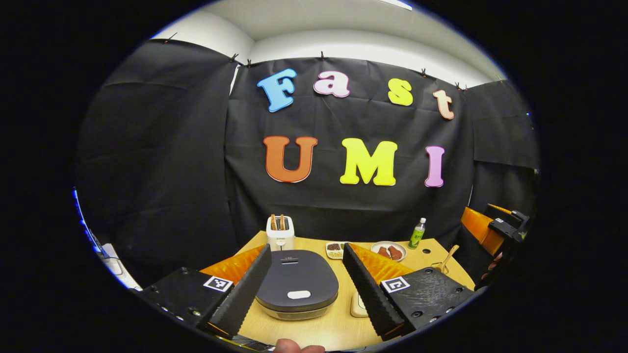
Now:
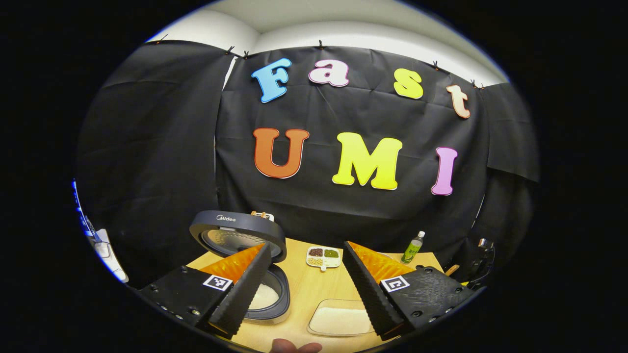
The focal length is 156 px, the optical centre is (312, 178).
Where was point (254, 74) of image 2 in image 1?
[260, 84]
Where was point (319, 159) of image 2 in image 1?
[327, 162]
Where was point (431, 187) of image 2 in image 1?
[424, 181]
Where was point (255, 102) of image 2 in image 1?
[262, 111]
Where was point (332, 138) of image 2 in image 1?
[338, 143]
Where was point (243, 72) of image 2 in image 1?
[247, 81]
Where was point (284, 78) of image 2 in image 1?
[291, 89]
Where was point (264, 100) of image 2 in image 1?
[271, 109]
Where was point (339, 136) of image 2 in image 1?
[344, 142]
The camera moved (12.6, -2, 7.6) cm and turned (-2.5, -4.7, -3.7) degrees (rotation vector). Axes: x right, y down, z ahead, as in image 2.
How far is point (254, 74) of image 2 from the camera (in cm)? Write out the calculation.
Same point in image 1: (260, 84)
Lens distortion: too large to triangulate
Depth ≈ 71.4 cm
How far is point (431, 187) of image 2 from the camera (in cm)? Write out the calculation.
Same point in image 1: (424, 181)
Lens distortion: too large to triangulate
Depth ≈ 65.3 cm
